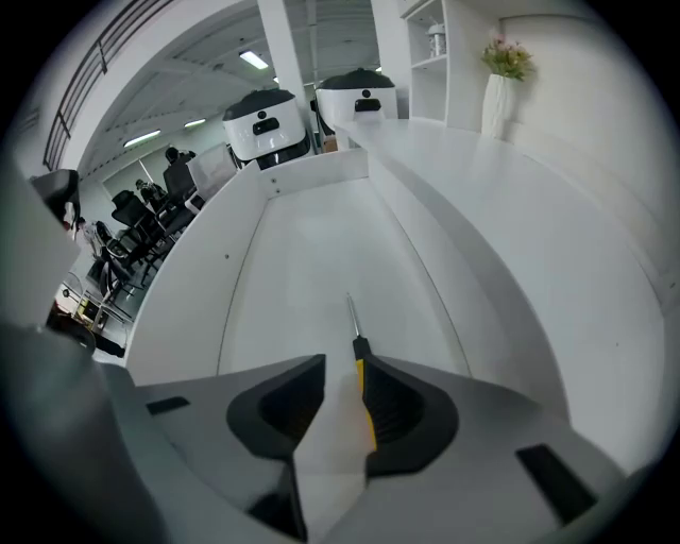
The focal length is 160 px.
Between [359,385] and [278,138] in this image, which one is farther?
[278,138]

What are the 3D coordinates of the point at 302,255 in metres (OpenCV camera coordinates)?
(-0.066, -0.034, 0.250)

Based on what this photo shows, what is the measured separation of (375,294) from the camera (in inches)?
7.68

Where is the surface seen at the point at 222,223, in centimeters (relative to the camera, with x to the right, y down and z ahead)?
(-19.4, -8.6, 21.5)

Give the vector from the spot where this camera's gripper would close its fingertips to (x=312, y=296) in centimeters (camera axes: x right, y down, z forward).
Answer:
(-3.2, -2.7, 9.7)

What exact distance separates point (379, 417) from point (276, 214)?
394mm

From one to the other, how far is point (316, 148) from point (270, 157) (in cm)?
37.3

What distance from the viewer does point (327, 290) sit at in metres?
0.206

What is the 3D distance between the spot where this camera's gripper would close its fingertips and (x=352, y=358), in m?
0.059

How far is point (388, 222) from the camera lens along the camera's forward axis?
10.82 inches

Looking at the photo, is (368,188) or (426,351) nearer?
(426,351)

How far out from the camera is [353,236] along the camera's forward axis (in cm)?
26.2

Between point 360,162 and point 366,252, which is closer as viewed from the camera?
point 366,252

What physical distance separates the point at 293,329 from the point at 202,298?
0.405ft

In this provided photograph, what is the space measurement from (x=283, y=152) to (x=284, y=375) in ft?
4.190

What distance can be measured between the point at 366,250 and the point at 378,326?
0.389ft

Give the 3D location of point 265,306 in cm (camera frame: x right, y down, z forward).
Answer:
(-10.6, 4.0, 20.3)

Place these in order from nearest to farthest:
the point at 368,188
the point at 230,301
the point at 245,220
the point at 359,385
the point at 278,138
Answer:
1. the point at 359,385
2. the point at 230,301
3. the point at 245,220
4. the point at 368,188
5. the point at 278,138

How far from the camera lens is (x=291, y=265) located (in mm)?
241

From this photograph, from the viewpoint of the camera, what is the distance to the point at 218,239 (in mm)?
203

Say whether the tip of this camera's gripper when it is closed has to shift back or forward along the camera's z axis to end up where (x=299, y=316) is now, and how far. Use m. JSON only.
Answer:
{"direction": "forward", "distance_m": 0.083}

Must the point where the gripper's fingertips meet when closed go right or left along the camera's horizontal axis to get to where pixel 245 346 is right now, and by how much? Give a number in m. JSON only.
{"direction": "left", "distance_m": 0.113}

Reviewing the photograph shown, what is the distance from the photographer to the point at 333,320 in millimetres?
182

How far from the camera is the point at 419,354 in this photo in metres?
0.148

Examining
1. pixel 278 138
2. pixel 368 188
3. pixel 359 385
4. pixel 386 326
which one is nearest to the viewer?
pixel 359 385

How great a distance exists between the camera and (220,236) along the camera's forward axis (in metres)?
0.208

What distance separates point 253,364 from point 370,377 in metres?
0.143
